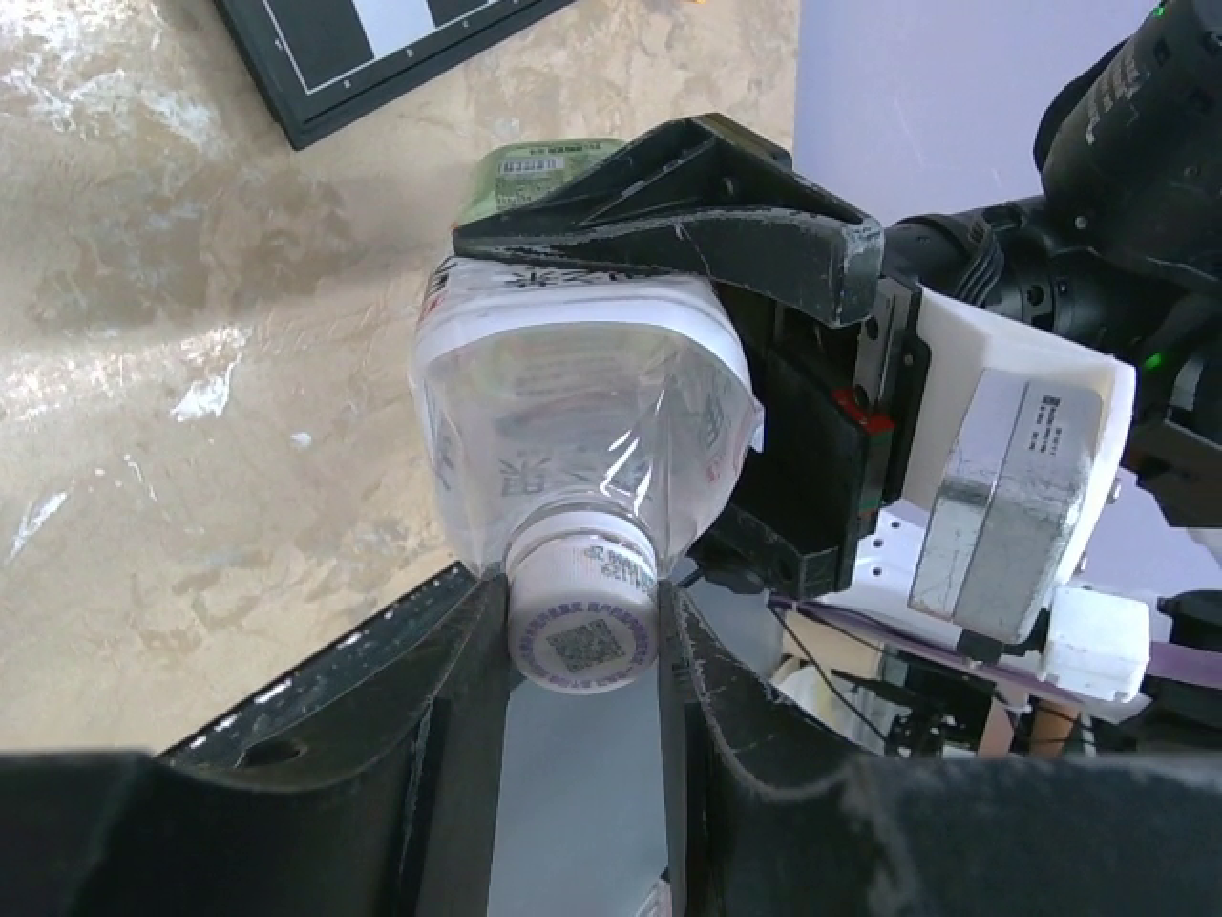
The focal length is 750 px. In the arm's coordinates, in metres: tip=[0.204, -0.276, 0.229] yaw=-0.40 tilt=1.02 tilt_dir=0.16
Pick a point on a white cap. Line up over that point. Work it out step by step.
White cap: pixel (583, 568)
Spot straight below the gripper: (103, 403)
Gap right in the image ≈ -0.007 m, ignoring height (the point only appears right of the landing spot because of the viewpoint)
Gap up in the image ≈ 0.009 m, ignoring height (the point only appears below the landing spot because of the viewpoint)
Image right, in the arm's axes = (cos(yaw), sin(yaw)) = (cos(-0.40), sin(-0.40)) = (0.921, -0.389)
Image up, in the arm's axes = (-sin(yaw), cos(yaw)) = (0.389, 0.921)
Move = gap right × image right + gap up × image up = -0.007 × (0.921, -0.389) + 0.009 × (0.389, 0.921) = (-0.003, 0.011) m
Target = tip + move = (0.204, -0.276) + (-0.003, 0.011) = (0.201, -0.265) m
Distance to move = √((-0.003)² + 0.011²) = 0.011 m
Lined up before moving (within 0.02 m)? 0.011 < 0.02, so yes
